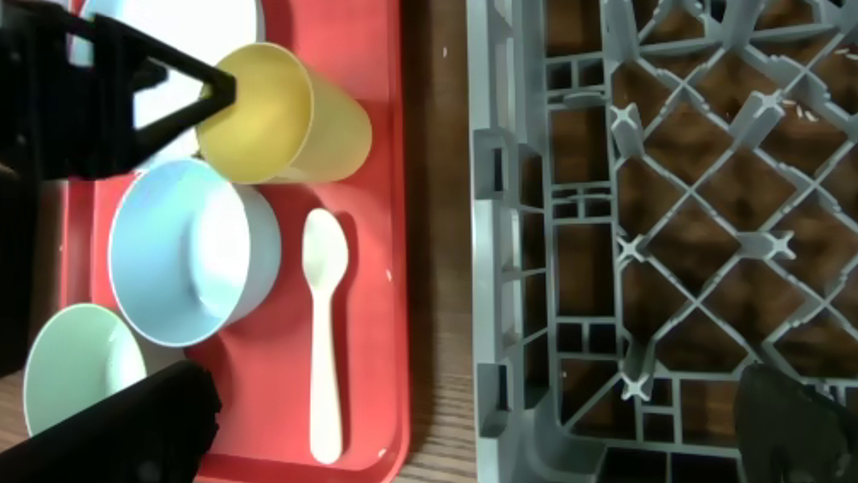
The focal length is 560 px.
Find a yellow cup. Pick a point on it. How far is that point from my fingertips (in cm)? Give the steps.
Where the fingertips would meet: pixel (470, 389), depth ≈ 9.5 cm
Yellow cup: pixel (260, 133), depth ≈ 32.5 cm
Ahead = object depth − fingertip depth = 32.5 − 9.5 = 23.0 cm
Right of the fingertips ≈ -12.4 cm
Down from the fingertips ≈ -6.6 cm
Distance = √(ahead² + right² + down²) = √(23.0² + (-12.4)² + (-6.6)²) = 27.0 cm
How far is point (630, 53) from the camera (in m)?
0.289
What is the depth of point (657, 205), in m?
0.294
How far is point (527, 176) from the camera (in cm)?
29.9
